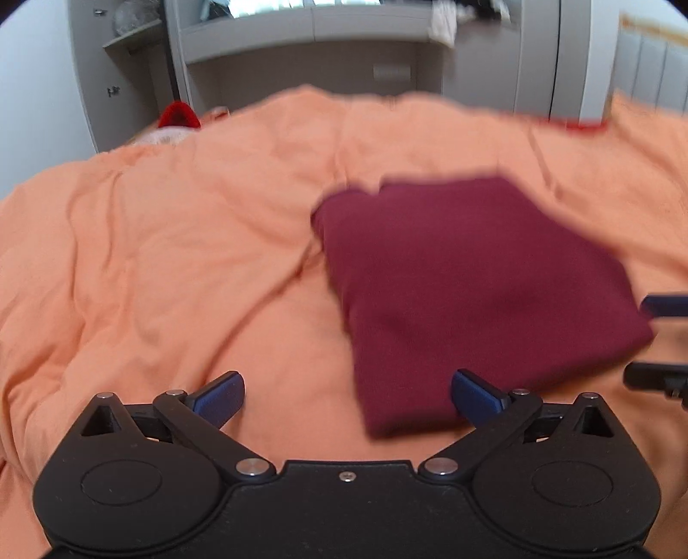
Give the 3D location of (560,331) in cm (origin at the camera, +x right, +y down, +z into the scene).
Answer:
(12.0, 1.9, 15.2)

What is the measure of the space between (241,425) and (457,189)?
10.80 inches

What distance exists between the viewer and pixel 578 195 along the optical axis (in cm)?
32.4

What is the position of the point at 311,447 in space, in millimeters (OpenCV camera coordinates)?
(-15, 66, 130)

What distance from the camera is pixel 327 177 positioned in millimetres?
402

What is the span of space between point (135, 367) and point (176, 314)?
0.156 ft

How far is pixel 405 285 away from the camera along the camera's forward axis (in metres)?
0.18

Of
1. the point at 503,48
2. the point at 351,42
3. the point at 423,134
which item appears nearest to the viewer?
the point at 423,134

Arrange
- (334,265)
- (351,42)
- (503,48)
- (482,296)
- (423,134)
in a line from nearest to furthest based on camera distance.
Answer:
(482,296)
(334,265)
(423,134)
(503,48)
(351,42)

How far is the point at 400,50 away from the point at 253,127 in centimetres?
178.5

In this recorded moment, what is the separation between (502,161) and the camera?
412mm

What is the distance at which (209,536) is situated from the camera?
39 millimetres

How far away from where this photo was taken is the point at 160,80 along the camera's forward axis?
159.9 centimetres

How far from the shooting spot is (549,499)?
1.67 inches

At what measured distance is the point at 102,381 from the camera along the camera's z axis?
0.16 meters

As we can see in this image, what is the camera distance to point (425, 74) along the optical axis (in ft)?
5.30

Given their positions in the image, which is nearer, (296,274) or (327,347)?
(327,347)

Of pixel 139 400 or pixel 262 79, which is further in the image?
pixel 262 79

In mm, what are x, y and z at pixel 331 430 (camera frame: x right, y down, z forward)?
(-7, 60, 136)

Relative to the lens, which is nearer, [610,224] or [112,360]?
[112,360]

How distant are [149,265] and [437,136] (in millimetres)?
449

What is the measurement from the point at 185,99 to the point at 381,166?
60.29 inches

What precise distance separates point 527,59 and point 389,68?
91.1 cm
